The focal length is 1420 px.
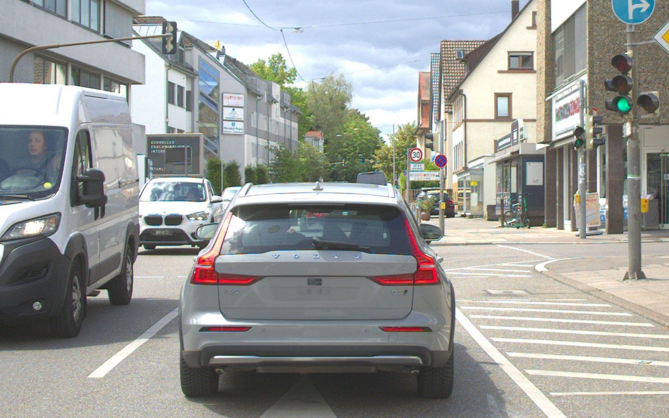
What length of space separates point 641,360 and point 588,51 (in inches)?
1198

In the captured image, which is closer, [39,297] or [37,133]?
[39,297]

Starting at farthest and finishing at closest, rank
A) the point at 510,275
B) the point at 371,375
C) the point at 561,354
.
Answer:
1. the point at 510,275
2. the point at 561,354
3. the point at 371,375

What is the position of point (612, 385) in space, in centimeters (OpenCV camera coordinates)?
(207, 131, 1057)

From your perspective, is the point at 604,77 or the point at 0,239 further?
the point at 604,77

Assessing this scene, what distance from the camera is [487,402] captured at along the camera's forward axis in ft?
31.9

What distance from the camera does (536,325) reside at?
1465 cm

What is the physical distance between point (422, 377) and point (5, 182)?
21.2ft

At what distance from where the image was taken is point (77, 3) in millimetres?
62617

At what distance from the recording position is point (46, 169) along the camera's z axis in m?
14.8

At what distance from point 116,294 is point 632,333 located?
5.63m

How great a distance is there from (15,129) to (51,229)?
4.61ft

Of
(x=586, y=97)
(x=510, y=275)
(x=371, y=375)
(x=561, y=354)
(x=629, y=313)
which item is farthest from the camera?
(x=586, y=97)

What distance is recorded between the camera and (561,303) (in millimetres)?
17241

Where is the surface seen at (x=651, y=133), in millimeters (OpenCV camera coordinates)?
(8857, -2110, 39452)

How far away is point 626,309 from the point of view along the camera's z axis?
16523 mm

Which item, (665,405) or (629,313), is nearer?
(665,405)

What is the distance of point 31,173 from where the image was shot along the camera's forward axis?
15.1m

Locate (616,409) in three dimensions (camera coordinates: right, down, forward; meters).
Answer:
(1.89, 1.34, 9.51)

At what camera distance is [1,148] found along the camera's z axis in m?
15.0

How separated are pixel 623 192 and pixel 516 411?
94.3 feet

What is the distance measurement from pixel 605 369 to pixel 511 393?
4.84 ft

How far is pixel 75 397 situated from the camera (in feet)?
32.6
